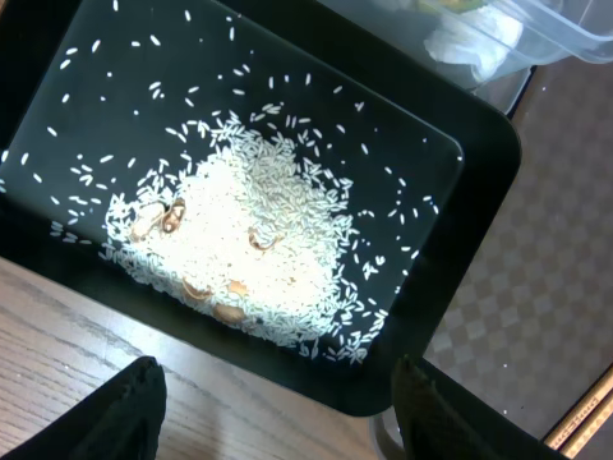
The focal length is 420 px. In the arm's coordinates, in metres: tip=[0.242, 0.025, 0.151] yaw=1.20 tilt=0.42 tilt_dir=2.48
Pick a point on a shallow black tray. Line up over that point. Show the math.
Shallow black tray: at (23, 45)
Where the gripper would land: (239, 273)
Gap right in the image ≈ -0.115 m
Gap up in the image ≈ 0.123 m
Image right, in the arm's axes = (cos(yaw), sin(yaw)) = (cos(1.20), sin(1.20)) = (0.362, 0.932)
Image up, in the arm's axes = (-sin(yaw), cos(yaw)) = (-0.932, 0.362)
Move = gap right × image right + gap up × image up = -0.115 × (0.362, 0.932) + 0.123 × (-0.932, 0.362) = (-0.156, -0.063) m
Target = tip + move = (0.242, 0.025) + (-0.156, -0.063) = (0.086, -0.038) m
Distance to move = √((-0.156)² + (-0.063)²) = 0.168 m
Lined up already (within 0.02 m)? 0.168 ≥ 0.02, so no
